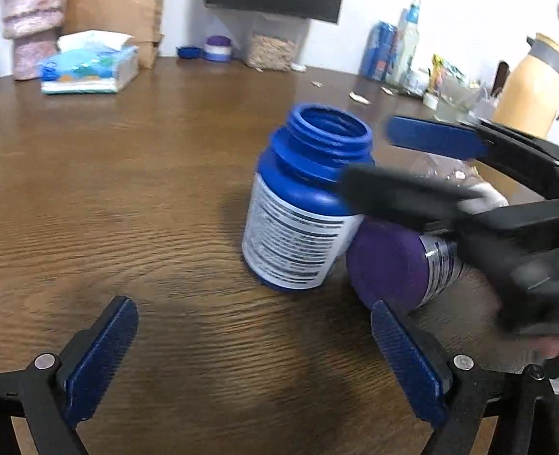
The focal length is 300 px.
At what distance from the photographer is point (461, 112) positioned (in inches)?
20.27

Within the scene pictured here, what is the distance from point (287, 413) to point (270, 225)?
97mm

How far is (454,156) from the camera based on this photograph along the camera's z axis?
143mm

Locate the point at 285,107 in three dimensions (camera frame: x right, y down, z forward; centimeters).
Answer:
(1.1, -17.1, 40.5)

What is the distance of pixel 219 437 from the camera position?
0.11 m

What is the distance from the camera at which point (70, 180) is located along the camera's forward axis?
209 millimetres

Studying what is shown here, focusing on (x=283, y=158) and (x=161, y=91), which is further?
(x=161, y=91)

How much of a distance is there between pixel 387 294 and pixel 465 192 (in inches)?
3.67

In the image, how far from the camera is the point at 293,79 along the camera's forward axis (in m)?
0.53

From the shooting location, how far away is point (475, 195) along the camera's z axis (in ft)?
0.26

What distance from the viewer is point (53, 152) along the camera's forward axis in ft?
0.75

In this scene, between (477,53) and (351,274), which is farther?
(477,53)

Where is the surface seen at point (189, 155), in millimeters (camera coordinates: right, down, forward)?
(-85, -68, 268)

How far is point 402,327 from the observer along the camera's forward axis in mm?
92

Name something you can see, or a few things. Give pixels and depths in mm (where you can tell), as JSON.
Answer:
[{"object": "flower vase", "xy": [31, 11]}, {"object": "tissue box", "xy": [90, 69], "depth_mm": 312}, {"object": "blue bottle", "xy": [306, 201], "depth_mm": 135}, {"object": "purple bottle", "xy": [396, 265], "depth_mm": 152}, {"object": "brown table", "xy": [70, 216], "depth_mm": 182}, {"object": "yellow thermos", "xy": [533, 99]}]

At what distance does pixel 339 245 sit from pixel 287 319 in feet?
0.18

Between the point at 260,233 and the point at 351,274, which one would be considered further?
the point at 351,274
